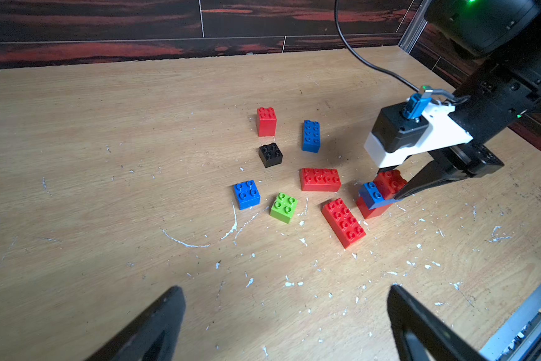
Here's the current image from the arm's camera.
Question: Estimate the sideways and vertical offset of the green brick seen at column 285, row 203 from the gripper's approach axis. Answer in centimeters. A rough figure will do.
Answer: right: 1; down: 8

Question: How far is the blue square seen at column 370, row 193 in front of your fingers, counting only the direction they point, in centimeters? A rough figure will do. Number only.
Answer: 19

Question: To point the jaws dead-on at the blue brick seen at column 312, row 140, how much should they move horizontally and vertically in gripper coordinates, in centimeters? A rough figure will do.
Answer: right: 6; down: 3

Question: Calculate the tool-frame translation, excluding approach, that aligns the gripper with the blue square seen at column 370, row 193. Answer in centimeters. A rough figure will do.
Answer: right: 13; down: 7

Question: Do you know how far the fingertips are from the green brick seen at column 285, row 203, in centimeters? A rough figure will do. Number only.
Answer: 21

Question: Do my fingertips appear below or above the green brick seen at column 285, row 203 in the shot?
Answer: below

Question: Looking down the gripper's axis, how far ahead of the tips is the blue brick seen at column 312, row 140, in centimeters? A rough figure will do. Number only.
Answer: 31

